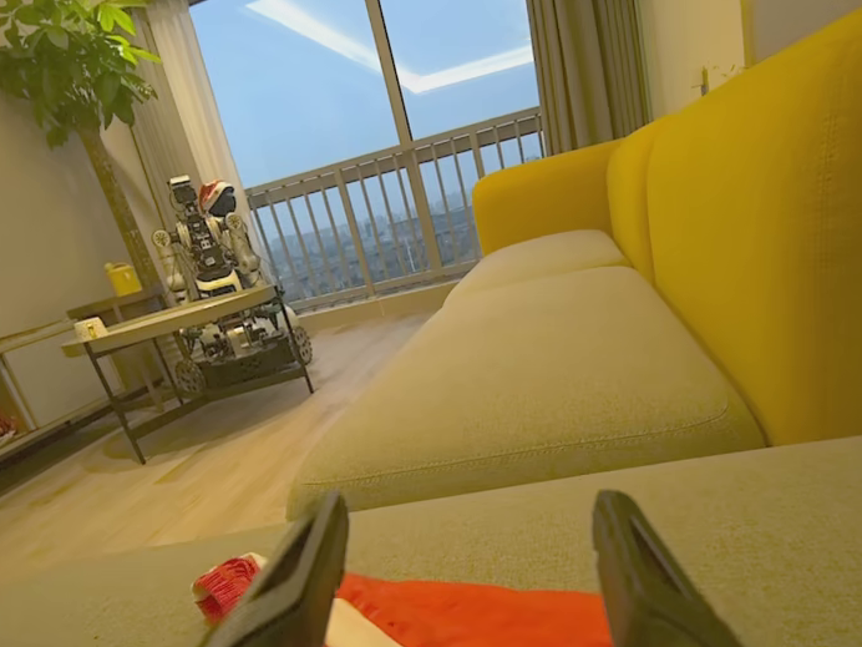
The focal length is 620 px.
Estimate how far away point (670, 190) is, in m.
1.03
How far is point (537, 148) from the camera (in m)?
3.07
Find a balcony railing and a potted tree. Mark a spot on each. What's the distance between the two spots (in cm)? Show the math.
Balcony railing: at (351, 238), depth ~ 340.9 cm
Potted tree: at (64, 64), depth ~ 227.7 cm
Difference across the image ~ 97.3 cm
Depth difference = 340.9 - 227.7 = 113.2 cm
Distance = sqrt(difference across the image**2 + depth difference**2) = sqrt(97.3**2 + 113.2**2) = 149.3 cm
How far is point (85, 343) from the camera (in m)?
1.87
